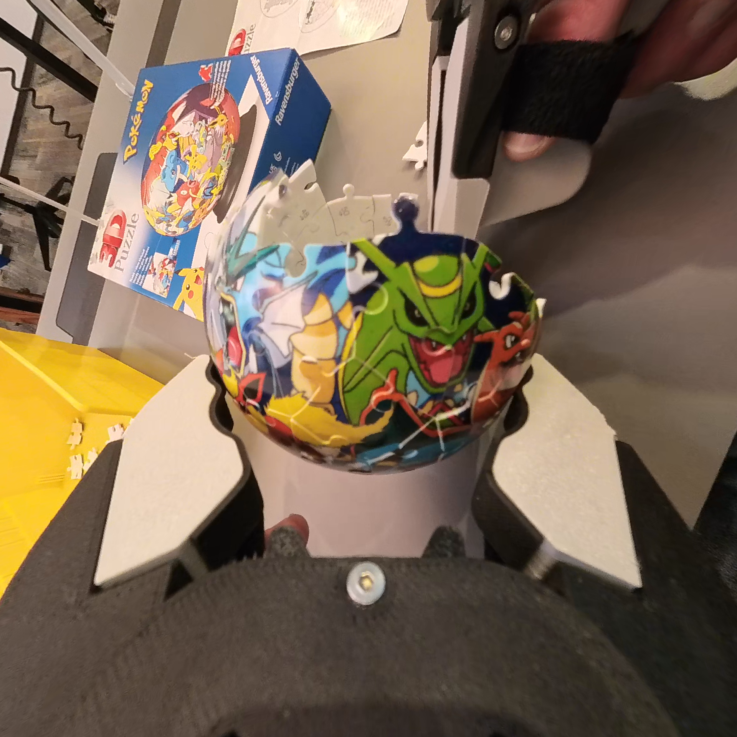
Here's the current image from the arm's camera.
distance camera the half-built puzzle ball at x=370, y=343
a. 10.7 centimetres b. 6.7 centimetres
b.
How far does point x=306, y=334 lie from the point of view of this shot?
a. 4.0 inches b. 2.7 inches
b.
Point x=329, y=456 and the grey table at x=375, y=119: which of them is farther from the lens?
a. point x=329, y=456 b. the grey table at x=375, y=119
b.
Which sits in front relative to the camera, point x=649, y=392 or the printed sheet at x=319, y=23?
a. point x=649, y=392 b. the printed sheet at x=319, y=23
a.
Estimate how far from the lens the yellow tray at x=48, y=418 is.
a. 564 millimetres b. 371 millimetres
b.
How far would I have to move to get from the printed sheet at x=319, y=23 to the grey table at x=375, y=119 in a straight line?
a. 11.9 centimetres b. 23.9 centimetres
a.
